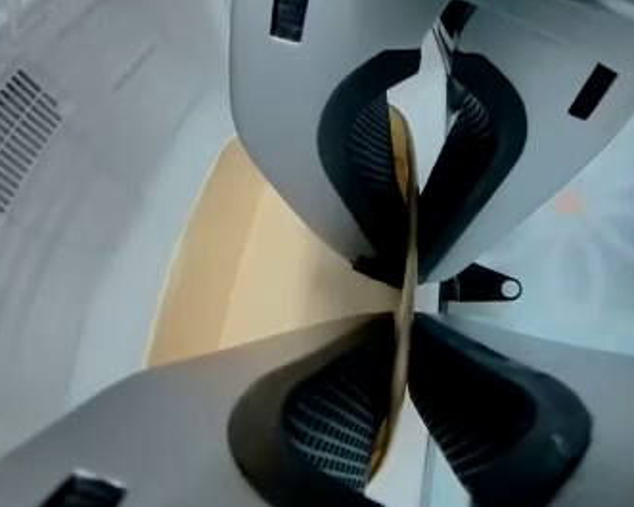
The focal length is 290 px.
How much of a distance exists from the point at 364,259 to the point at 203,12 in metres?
0.255

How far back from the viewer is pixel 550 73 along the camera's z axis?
0.047m

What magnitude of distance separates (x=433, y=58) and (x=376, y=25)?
183mm

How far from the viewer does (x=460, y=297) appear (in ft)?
0.546

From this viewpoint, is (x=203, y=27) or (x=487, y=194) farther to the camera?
(x=203, y=27)

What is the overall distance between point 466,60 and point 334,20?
0.035 meters

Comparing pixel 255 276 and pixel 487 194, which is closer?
pixel 487 194

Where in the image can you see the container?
(221, 270)

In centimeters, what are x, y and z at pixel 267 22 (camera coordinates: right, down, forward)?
(-1.6, -5.5, 5.8)

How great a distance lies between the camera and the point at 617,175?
122 mm

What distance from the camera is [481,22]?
4.5cm

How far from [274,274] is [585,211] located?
19.4 cm

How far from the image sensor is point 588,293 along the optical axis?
13.0cm

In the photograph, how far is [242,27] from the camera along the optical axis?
61 millimetres

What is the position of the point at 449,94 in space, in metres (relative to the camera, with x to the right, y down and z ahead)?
(0.097, -0.119, 0.179)

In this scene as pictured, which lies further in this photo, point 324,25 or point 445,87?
point 445,87

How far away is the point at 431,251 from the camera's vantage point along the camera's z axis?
11.0 cm

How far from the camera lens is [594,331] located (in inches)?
4.85
